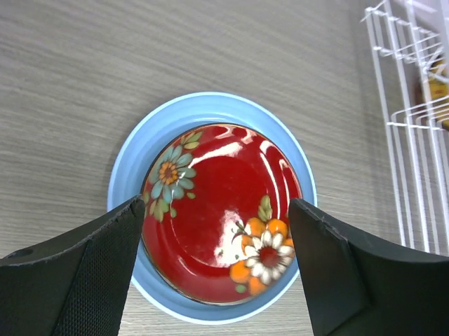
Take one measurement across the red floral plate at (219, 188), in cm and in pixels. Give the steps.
Real span ~ 15.5 cm
Edge pixels: (221, 124), (221, 304)
Span in the image = 304 - 124 = 180 px
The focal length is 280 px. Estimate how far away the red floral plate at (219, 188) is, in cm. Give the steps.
Distance from the camera = focal length * real span / span in the image = 280 * 15.5 / 180 = 24.1 cm
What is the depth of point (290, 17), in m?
0.347
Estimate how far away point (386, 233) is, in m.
0.367
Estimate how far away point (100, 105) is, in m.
0.231
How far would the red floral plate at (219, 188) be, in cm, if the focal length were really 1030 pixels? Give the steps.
Distance from the camera = focal length * real span / span in the image = 1030 * 15.5 / 180 = 88.7 cm
